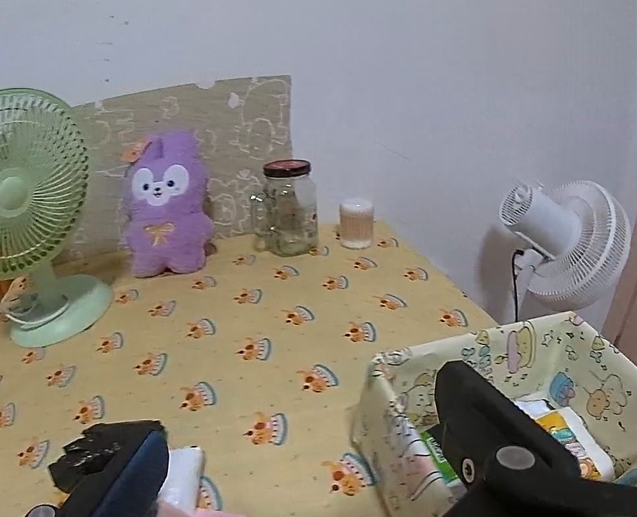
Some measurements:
The camera is separated from the surface at (x=80, y=384) by 15 inches.
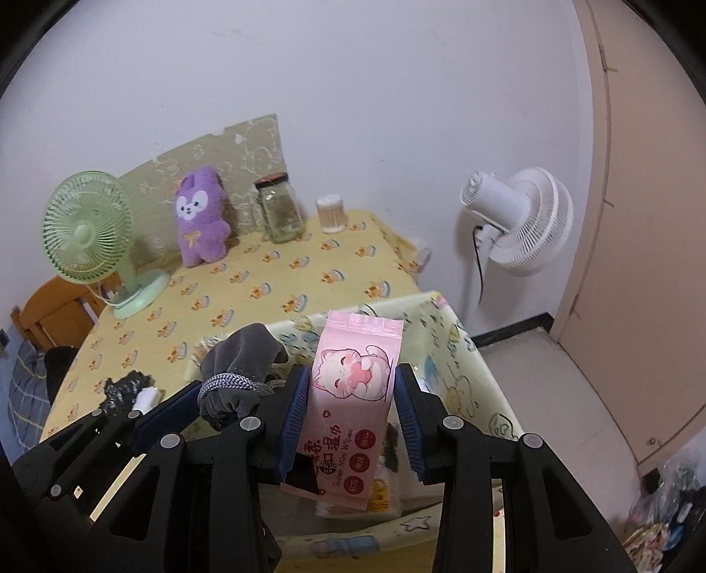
The camera is separated from the surface at (x=312, y=266) by 18 inches.
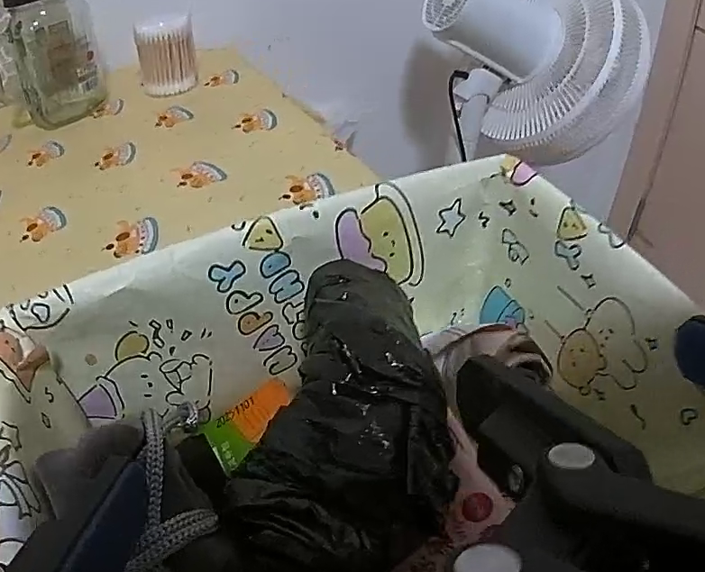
The camera is separated from the surface at (x=378, y=106) by 31 inches.
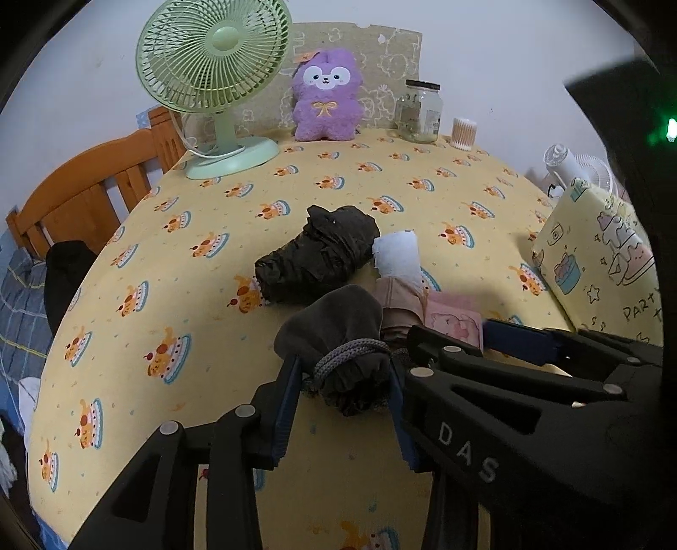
The camera is separated from the surface at (x=329, y=359) by 4 inches.
